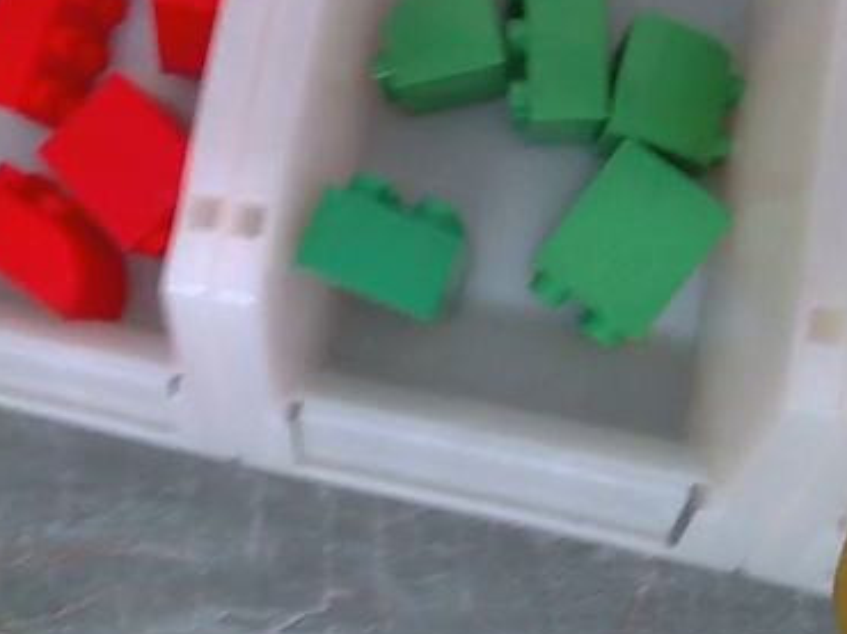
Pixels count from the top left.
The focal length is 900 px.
If this photo were printed on clear film and viewed from the back, would the red lego at column 60, row 3 be on the right or left of the green brick at column 440, row 60?
right
Suppose the robot is aiming for the green lego at column 630, row 243 but is positioned above the green brick at column 440, row 60 by mistake. To fix this, should it move right or left?
right
Which direction, left or right as seen by the camera, moves the green lego at column 630, row 243 horizontally farther from the red lego at column 60, row 3?
right
